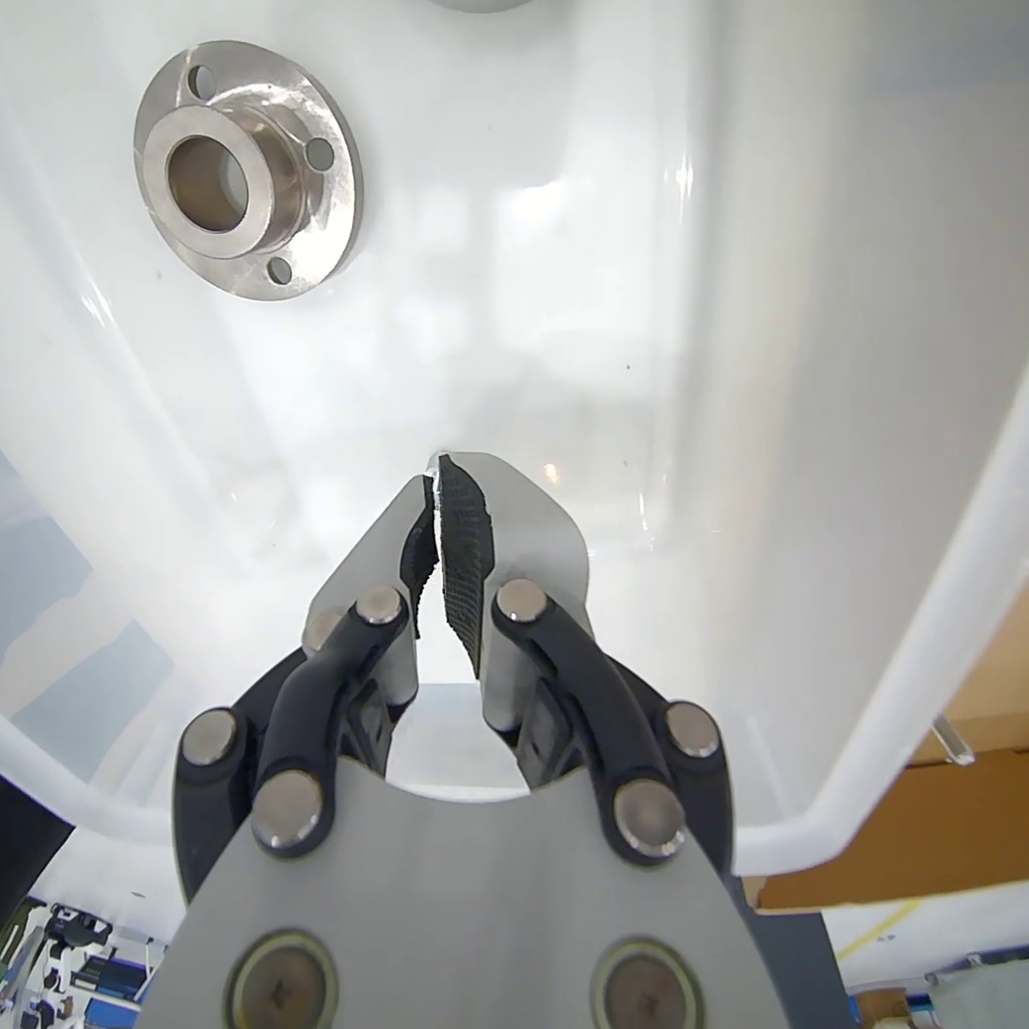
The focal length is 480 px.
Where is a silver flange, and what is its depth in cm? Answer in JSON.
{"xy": [248, 173], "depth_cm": 9.9}
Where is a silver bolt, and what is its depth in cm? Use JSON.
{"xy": [646, 808], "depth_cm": 5.6}
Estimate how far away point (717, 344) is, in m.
0.133
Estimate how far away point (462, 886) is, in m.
0.052
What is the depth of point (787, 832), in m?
0.099
